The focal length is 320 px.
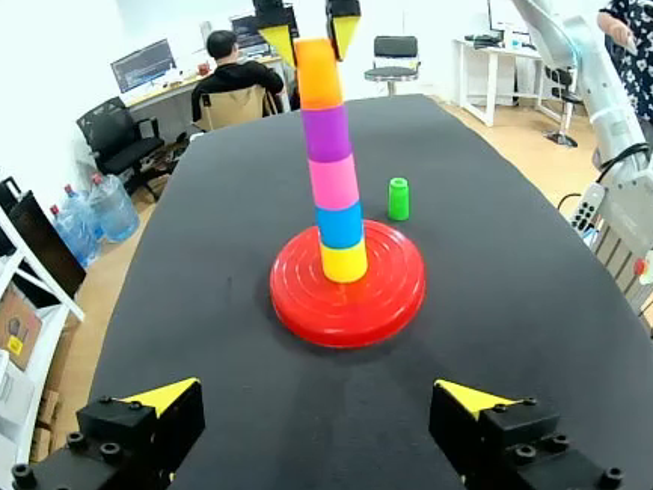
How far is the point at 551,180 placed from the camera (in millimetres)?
1734

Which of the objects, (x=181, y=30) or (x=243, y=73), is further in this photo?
(x=181, y=30)

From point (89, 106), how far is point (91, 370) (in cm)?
231.8

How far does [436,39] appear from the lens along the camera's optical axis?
99.93 inches

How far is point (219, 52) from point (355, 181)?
1.81 m

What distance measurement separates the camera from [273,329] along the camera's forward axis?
32.4 cm

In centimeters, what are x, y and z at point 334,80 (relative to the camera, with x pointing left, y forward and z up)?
(-0.6, 21.2, 12.1)

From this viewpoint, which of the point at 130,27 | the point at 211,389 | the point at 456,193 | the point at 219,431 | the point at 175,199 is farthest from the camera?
the point at 130,27

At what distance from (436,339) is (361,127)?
561 millimetres

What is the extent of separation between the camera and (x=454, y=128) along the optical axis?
2.184ft

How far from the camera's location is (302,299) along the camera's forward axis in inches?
12.68

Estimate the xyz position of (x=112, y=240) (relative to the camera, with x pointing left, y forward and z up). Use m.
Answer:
(1.461, 1.824, 0.058)

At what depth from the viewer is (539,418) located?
0.06 metres

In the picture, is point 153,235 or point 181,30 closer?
point 153,235

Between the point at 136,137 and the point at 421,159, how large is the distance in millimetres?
2450

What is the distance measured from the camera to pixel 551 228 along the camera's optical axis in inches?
14.95

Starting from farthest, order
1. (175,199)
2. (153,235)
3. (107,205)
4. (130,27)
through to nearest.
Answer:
1. (130,27)
2. (107,205)
3. (175,199)
4. (153,235)

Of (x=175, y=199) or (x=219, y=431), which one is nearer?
(x=219, y=431)

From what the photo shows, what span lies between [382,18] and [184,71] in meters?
1.94

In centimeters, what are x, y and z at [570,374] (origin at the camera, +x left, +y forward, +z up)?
(-24.3, 22.5, -12.1)

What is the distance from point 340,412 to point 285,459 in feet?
0.21

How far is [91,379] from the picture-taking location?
3.427 ft

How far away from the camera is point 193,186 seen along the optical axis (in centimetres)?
61.3
